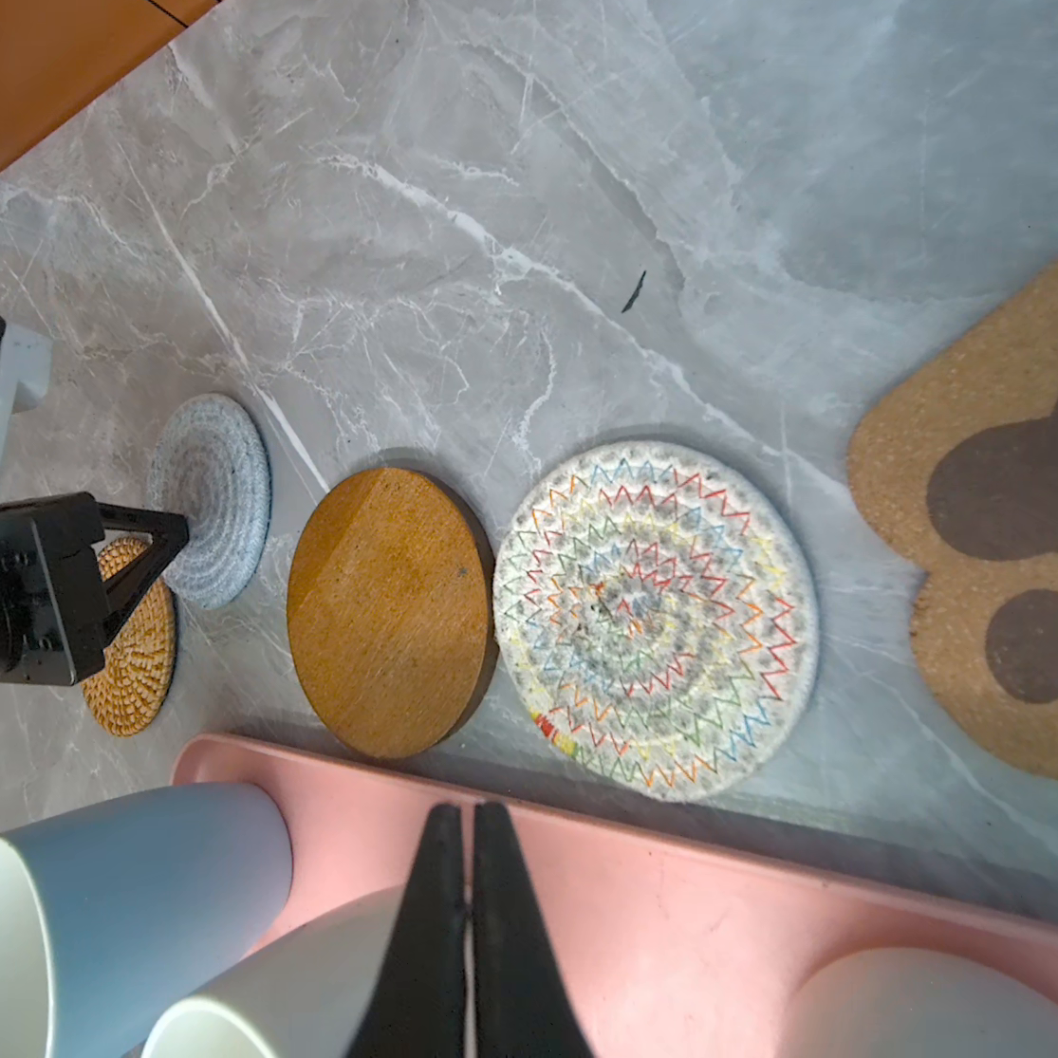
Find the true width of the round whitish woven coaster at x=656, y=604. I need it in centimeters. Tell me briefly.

Probably around 10 cm.

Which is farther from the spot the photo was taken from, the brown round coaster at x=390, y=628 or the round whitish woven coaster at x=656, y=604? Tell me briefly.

I think the brown round coaster.

